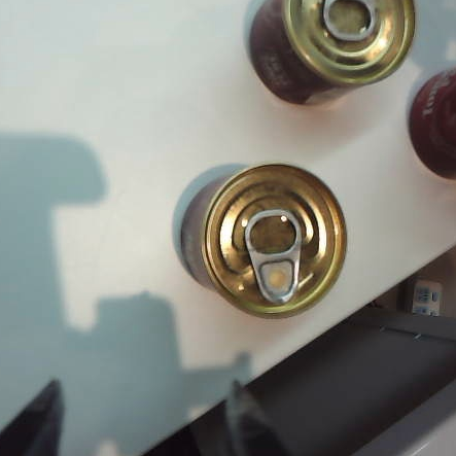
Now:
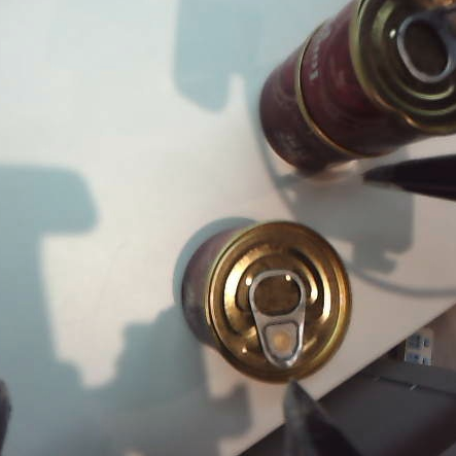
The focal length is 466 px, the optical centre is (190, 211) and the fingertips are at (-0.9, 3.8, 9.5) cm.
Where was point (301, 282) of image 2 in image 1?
[296, 222]
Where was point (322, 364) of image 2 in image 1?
[318, 300]
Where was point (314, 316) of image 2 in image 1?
[310, 254]
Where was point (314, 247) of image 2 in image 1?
[309, 188]
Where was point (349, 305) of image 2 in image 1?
[344, 242]
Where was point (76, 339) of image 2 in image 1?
[81, 283]
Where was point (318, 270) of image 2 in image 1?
[313, 209]
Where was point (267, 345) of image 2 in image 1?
[263, 282]
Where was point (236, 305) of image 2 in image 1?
[232, 245]
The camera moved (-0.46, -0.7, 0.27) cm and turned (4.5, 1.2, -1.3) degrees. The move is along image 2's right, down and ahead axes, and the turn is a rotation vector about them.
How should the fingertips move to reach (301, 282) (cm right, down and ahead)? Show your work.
Match in image 1: (296, 222)
Lens distortion: small
Without the rotation = (296, 222) rotated by (-4.5, -1.2, 1.3) degrees = (286, 261)
Shift in y = 261 - 282 = -21 px
Pixels from centre = 261 - 211 = 50 px
Depth = (focal length · move down - pixels from centre · move ahead) / shift = (466 · (-0.7) - 50 · 0.27) / (-21) = (-326.2 - 13.5) / (-21) = -339.7 / (-21) = 16.2 cm
Right of the camera = (x - centre x) · depth / focal length = (301 - 190) · 16.2 / 466 = 3.9 cm
Down from the camera = (y - centre y) · depth / focal length = (282 - 211) · 16.2 / 466 = 2.5 cm
From the fingertips = (right, down, depth) - fingertips = (3.9, 2.5, 16.2) - (-0.9, 3.8, 9.5) = (4.8, -1.3, 6.7) cm
Between the fingers? no
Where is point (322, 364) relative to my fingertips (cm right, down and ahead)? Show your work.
Match in image 1: (318, 300)
Lens distortion: small
Without the rotation = (318, 300) rotated by (-4.5, -1.2, 1.3) degrees = (307, 341)
Shift in y = 341 - 364 = -23 px
Pixels from centre = 341 - 211 = 130 px
Depth = (focal length · move down - pixels from centre · move ahead) / shift = (466 · (-0.7) - 130 · 0.27) / (-23) = (-326.2 - 35.1) / (-23) = -361.3 / (-23) = 15.7 cm
Right of the camera = (x - centre x) · depth / focal length = (322 - 190) · 15.7 / 466 = 4.4 cm
Down from the camera = (y - centre y) · depth / focal length = (364 - 211) · 15.7 / 466 = 5.2 cm
From the fingertips = (right, down, depth) - fingertips = (4.4, 5.2, 15.7) - (-0.9, 3.8, 9.5) = (5.3, 1.4, 6.2) cm
Between the fingers? no
